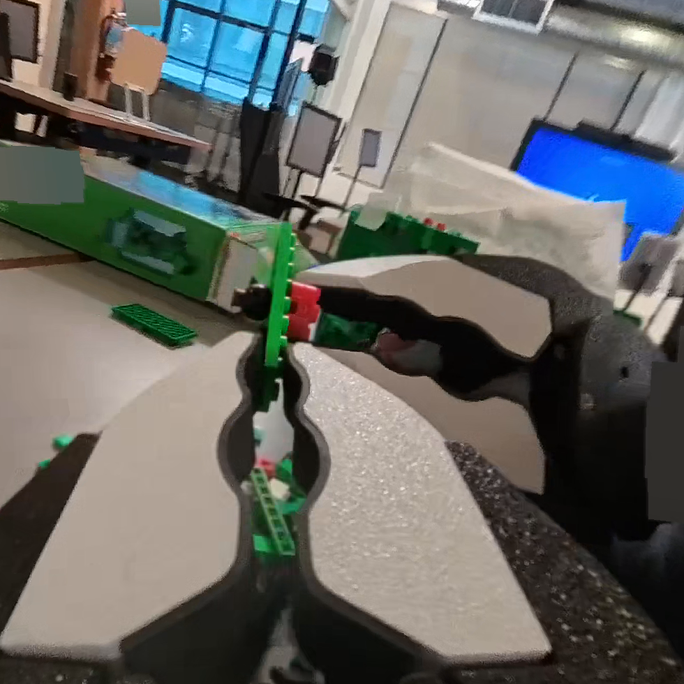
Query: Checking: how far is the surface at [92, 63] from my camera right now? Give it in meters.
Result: 3.31 m.
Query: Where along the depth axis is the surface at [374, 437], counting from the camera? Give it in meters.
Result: 0.10 m.
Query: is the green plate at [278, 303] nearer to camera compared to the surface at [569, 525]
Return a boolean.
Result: True
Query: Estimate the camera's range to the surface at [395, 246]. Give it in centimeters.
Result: 41 cm.
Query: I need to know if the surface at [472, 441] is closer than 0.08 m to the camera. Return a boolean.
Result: False
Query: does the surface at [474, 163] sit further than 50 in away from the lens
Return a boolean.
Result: False
